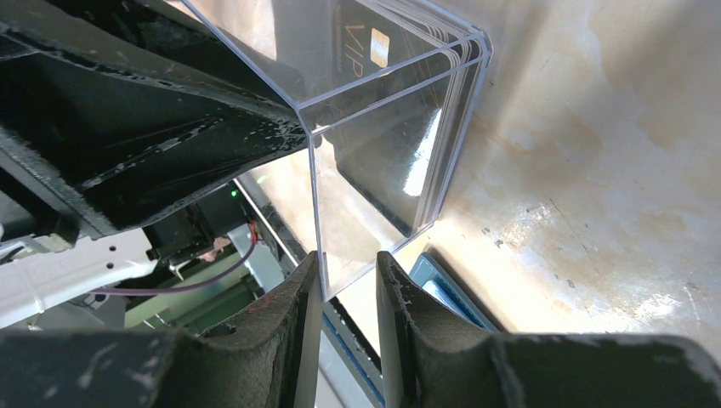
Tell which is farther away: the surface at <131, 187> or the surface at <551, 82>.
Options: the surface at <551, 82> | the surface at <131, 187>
the surface at <131, 187>
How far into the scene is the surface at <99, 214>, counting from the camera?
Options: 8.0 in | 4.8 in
4.8 in
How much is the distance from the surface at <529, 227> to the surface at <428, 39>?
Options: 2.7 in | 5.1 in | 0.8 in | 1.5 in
2.7 in
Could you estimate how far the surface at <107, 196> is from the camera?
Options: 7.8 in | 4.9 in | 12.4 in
4.9 in
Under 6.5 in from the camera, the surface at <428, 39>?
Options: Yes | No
Yes
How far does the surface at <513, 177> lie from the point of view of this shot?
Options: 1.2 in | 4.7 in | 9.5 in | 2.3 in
4.7 in
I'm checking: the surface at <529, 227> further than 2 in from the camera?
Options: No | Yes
Yes
